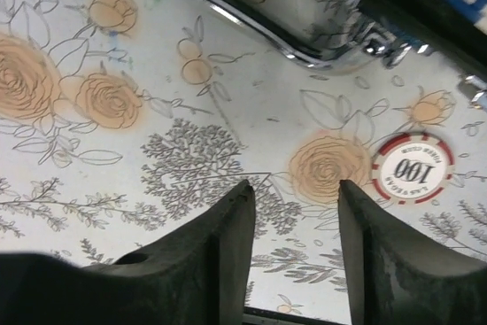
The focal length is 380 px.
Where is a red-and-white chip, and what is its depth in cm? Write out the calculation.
Location: (413, 162)
Opposite edges: (372, 168), (452, 168)
Size in pixels = 452 - 372 = 80 px
True size ~ 4.0 cm
Distance = focal length * true size / size in pixels = 380 * 4.0 / 80 = 19.0 cm
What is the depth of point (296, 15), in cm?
15.3
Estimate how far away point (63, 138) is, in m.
0.178
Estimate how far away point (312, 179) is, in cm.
19.1
